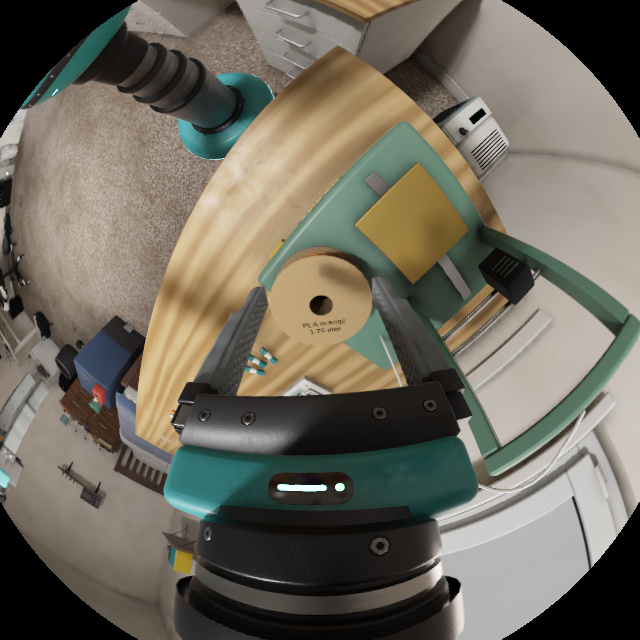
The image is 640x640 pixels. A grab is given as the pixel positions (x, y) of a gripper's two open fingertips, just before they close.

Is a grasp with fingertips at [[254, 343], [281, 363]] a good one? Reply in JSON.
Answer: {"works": true}

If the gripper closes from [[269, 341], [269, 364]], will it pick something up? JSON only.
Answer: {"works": false, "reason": "slips"}

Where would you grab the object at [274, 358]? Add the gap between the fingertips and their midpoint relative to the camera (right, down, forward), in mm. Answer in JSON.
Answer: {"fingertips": [[256, 341], [280, 365]], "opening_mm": 85, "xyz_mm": [-116, 76, 489]}

